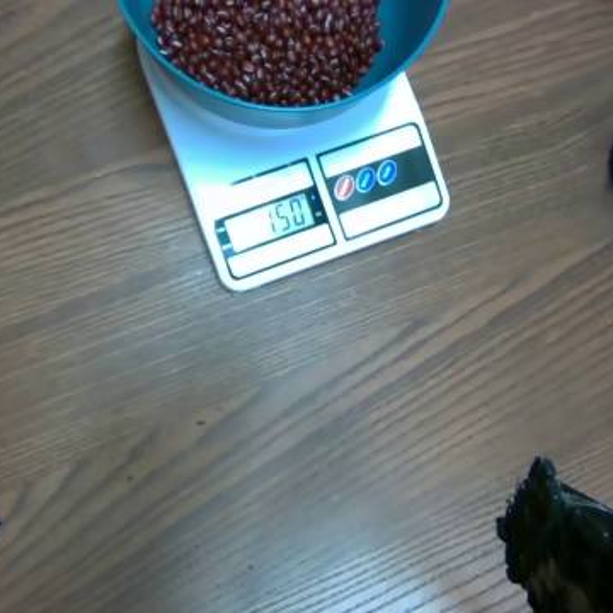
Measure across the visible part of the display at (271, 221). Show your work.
Actual span ~ 5.2 cm
Edge pixels: (231, 236), (311, 208)
Span in pixels = sqrt((311 - 231)**2 + (236 - 208)**2) = 85 px
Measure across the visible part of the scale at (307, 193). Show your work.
Actual span ~ 15.1 cm
Edge pixels: (182, 172), (411, 90)
Span in pixels = sqrt((411 - 182)**2 + (172 - 90)**2) = 243 px
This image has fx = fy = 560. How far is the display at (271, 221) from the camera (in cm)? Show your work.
Depth = focal length * actual span / span in pixels = 560 * 5.2 / 85 = 34.3 cm
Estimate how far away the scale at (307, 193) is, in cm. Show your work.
Depth = focal length * actual span / span in pixels = 560 * 15.1 / 243 = 34.8 cm
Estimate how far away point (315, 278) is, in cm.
35.1
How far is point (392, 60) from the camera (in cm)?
29.4
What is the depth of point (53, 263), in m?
0.339
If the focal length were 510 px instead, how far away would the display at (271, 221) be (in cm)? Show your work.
Depth = focal length * actual span / span in pixels = 510 * 5.2 / 85 = 31.2 cm
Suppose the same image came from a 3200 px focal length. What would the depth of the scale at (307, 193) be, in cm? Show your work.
Depth = focal length * actual span / span in pixels = 3200 * 15.1 / 243 = 198.8 cm
